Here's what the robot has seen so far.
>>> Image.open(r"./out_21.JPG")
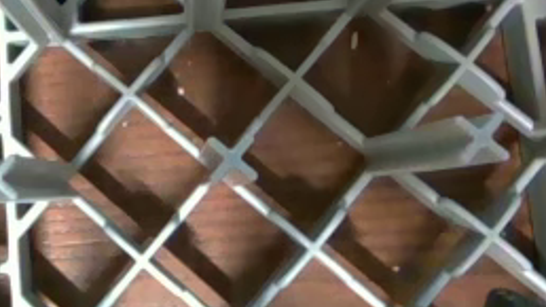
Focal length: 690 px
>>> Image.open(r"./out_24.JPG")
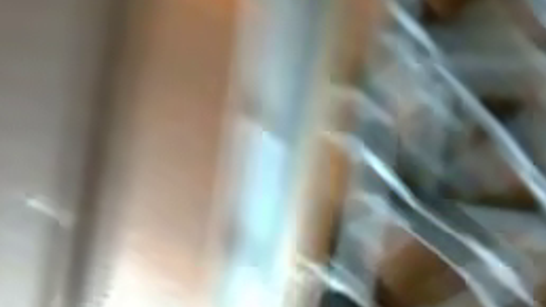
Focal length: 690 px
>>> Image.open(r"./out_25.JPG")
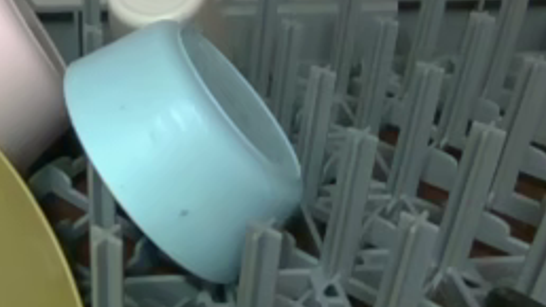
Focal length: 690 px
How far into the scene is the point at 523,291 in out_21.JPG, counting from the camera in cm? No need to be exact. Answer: 25 centimetres
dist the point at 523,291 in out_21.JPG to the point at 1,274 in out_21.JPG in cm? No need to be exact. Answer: 17 centimetres
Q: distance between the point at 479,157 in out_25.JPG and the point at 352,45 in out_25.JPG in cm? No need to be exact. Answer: 19 centimetres
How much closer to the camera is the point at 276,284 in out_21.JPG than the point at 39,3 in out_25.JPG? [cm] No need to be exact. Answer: 21 centimetres
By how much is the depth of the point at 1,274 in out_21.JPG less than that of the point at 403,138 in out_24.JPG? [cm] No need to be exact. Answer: 4 centimetres
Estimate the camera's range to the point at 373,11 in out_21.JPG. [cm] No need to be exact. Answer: 23 centimetres
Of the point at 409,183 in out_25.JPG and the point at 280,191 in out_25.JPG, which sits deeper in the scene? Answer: the point at 409,183 in out_25.JPG
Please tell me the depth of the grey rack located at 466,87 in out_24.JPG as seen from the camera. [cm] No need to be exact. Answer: 26 centimetres
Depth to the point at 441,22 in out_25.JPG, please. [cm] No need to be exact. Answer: 49 centimetres
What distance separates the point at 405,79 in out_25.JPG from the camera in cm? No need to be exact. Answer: 49 centimetres
